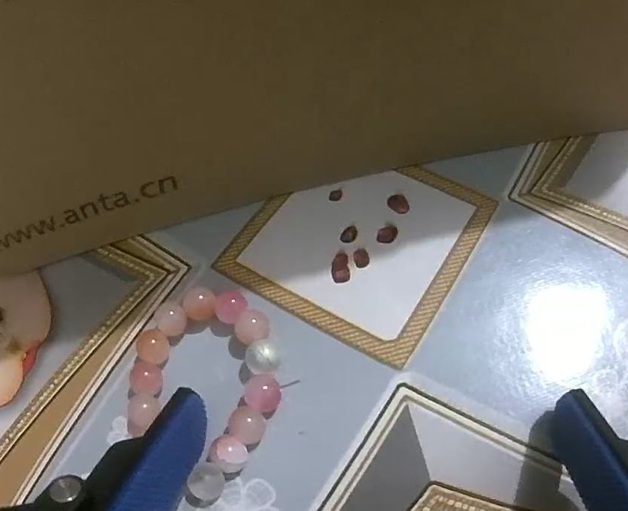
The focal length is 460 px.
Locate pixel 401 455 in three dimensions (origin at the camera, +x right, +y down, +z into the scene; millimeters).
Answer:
(21, 51, 107)

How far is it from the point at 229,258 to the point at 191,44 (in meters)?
0.068

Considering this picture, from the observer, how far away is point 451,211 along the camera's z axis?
14.4 cm

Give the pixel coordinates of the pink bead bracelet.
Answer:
[202,378]

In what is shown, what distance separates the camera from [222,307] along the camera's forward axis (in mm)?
131

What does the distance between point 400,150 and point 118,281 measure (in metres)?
0.103

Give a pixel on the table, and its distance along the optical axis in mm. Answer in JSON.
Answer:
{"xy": [524, 310], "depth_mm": 123}

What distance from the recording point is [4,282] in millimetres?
152

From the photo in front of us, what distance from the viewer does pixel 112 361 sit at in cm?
13.0

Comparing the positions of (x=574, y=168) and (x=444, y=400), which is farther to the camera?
(x=574, y=168)

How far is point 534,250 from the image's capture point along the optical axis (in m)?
0.133

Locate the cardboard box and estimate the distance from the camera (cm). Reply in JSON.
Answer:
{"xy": [300, 41], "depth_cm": 10.4}

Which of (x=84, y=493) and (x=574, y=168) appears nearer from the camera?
(x=84, y=493)

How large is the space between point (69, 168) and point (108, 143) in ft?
0.051

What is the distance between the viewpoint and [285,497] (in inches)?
4.13

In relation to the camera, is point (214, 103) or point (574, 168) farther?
point (574, 168)

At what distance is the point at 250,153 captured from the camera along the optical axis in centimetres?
13.4

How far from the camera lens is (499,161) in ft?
0.503

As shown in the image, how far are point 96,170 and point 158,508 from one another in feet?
0.302

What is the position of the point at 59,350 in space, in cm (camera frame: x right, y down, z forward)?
(-8.6, 3.0, 13.4)
